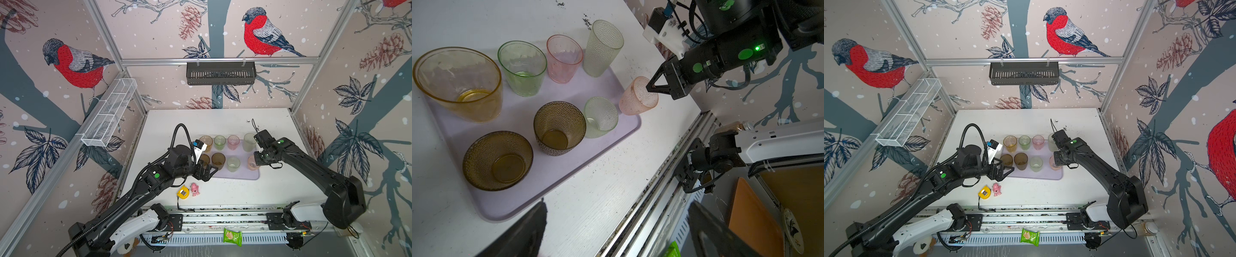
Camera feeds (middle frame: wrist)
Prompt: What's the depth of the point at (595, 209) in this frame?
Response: around 29.7 centimeters

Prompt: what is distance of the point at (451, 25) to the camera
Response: around 29.1 centimeters

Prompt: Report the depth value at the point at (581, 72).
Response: around 39.9 centimeters

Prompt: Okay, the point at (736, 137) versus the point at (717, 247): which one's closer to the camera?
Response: the point at (717, 247)

